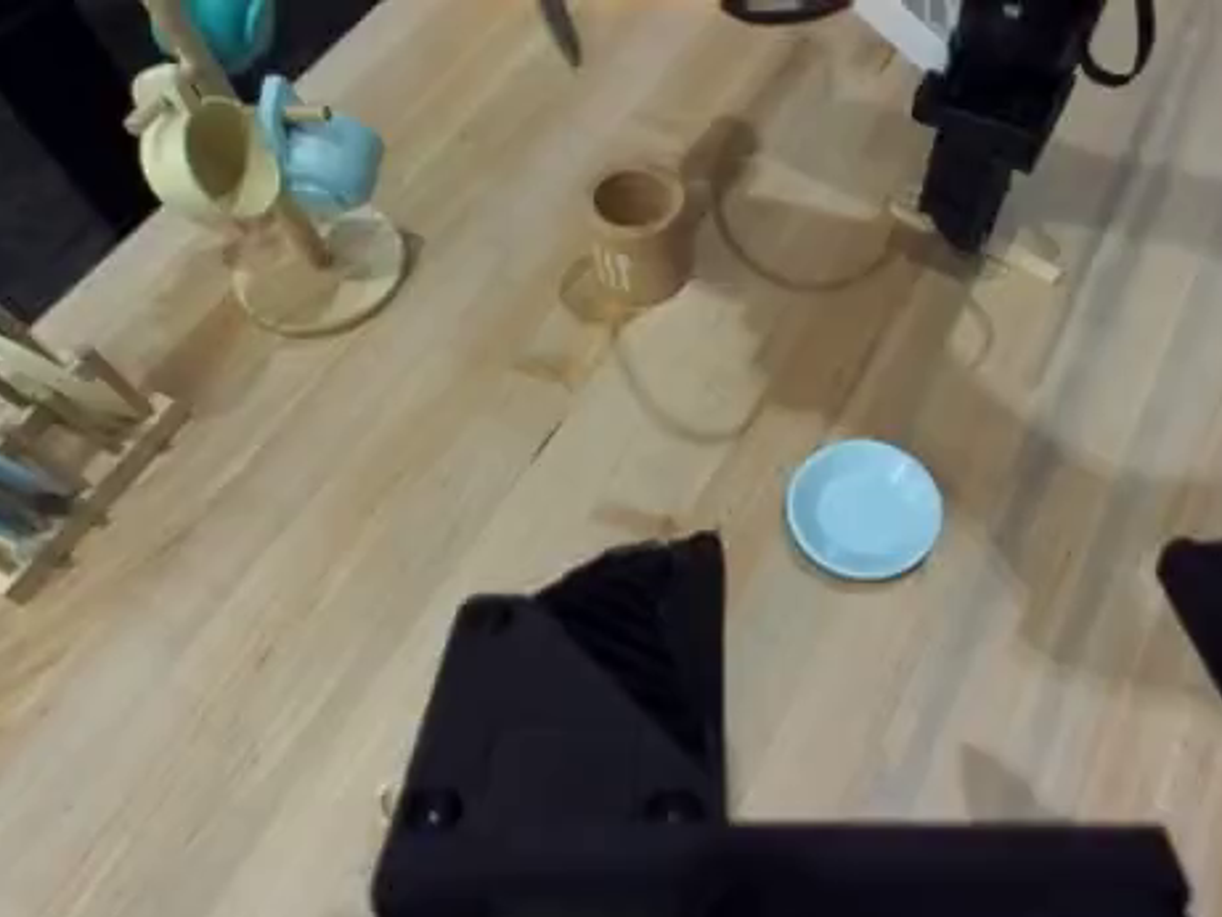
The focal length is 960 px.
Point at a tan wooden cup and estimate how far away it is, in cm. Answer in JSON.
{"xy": [640, 247], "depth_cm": 52.9}
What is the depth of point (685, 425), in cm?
53.2
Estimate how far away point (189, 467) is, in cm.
52.4
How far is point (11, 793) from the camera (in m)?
0.442
